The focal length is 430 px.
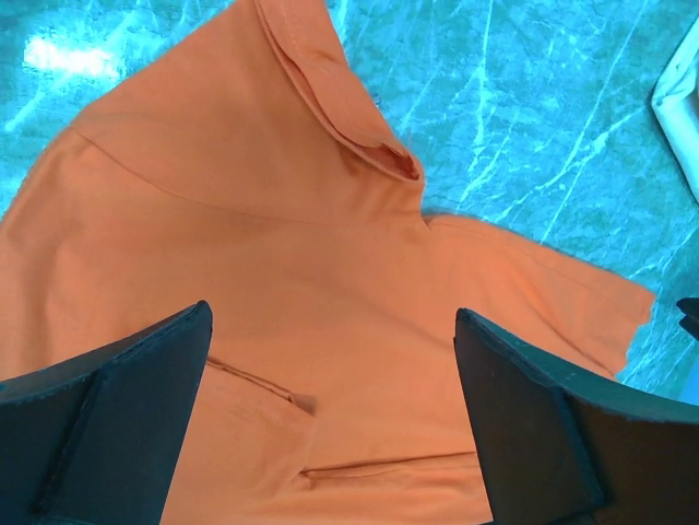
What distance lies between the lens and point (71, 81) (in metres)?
0.204

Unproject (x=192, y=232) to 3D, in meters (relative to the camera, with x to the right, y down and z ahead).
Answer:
(-0.092, -0.019, 0.252)

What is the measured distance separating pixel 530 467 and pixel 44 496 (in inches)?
3.53

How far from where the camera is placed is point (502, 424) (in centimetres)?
10.2

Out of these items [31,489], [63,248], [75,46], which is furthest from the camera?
[63,248]

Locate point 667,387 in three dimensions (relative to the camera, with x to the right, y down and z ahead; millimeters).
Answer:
(457, 175, 604)

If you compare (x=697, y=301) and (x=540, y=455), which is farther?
(x=697, y=301)

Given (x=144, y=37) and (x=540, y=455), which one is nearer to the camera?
(x=540, y=455)

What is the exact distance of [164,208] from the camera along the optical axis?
0.241 meters

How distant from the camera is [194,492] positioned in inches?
12.35

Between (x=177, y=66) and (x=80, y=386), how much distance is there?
19.3 centimetres

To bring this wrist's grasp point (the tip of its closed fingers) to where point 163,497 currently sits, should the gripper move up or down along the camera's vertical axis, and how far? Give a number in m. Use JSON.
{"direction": "down", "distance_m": 0.045}

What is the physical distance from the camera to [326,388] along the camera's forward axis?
0.334 m

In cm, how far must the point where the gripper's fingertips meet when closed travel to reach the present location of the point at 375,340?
19.6

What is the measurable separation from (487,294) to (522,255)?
48 millimetres

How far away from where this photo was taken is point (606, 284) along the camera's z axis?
45.4 centimetres

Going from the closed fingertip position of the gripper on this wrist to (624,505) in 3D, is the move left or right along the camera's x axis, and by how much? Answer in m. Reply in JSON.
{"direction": "right", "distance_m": 0.046}

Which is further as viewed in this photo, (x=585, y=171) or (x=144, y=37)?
(x=585, y=171)

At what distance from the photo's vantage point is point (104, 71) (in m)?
0.208

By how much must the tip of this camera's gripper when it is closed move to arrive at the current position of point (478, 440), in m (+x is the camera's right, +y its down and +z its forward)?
(0.043, 0.032, -0.029)

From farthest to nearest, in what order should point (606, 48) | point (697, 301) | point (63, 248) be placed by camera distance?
point (697, 301), point (606, 48), point (63, 248)

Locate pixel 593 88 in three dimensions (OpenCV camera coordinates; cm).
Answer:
(20.5, -14.8, 35.3)

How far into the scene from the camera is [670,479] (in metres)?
0.054

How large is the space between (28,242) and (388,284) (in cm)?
22.5

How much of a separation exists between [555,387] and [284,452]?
30.0 cm

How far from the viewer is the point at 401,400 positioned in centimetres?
37.5

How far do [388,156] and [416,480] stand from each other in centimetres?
32.0
